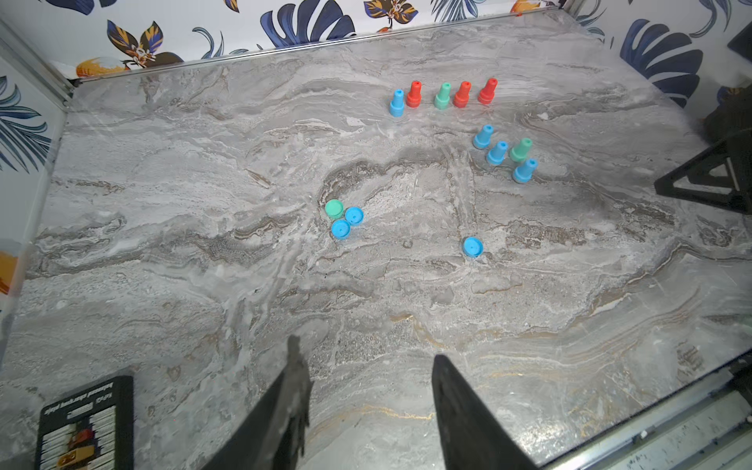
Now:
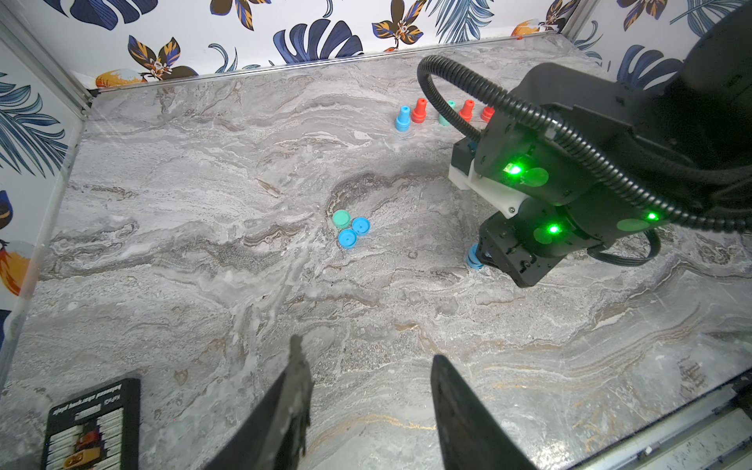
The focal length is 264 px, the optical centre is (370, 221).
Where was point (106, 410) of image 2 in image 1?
[99, 408]
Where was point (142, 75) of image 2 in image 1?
[125, 63]
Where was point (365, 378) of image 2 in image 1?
[360, 370]
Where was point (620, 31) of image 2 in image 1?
[624, 4]
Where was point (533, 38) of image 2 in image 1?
[533, 14]
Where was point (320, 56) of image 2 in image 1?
[310, 39]
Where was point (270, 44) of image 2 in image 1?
[258, 26]
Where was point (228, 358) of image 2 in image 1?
[221, 353]
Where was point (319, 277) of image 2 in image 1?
[312, 269]
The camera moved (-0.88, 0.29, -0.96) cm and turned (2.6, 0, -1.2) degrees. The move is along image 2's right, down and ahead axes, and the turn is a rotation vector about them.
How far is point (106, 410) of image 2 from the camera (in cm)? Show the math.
In image 1: (99, 408)
Lens distortion: small, but non-square pixels can throw off triangulation
Estimated depth ≈ 25.4 cm
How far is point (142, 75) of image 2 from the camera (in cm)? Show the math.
In image 1: (125, 63)
Lens distortion: small, but non-square pixels can throw off triangulation
Estimated depth ≈ 53.9 cm
